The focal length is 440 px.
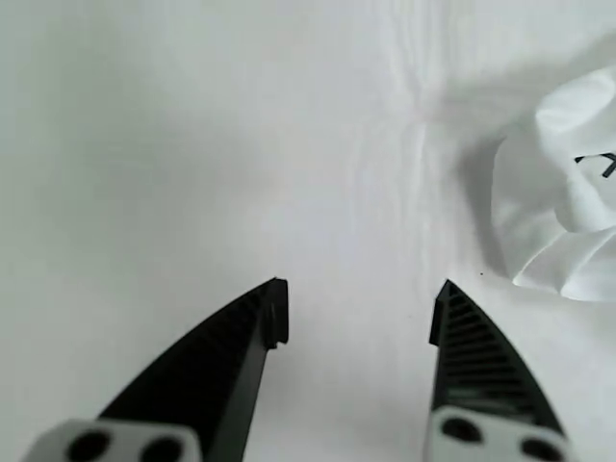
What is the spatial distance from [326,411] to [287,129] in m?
0.166

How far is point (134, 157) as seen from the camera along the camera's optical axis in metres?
0.254

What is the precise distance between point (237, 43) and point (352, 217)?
110 mm

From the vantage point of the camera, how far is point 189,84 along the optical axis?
23.9 centimetres

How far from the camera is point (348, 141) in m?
0.229

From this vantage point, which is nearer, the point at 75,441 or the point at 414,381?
the point at 75,441

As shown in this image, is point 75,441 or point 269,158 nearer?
point 75,441

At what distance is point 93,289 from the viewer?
0.906 feet

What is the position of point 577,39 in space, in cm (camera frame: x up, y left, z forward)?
(8.6, -13.0, 20.3)

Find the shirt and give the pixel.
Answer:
(568, 211)

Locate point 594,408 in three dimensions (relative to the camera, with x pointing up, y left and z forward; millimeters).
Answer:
(-96, -156, 230)

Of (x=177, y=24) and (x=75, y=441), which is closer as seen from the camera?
(x=75, y=441)

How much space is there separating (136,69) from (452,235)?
19.4 cm

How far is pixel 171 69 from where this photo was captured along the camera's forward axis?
239 millimetres

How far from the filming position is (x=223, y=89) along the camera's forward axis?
0.774 ft

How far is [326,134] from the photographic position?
230 millimetres

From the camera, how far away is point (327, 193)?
0.237 meters

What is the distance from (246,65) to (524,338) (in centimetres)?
20.5
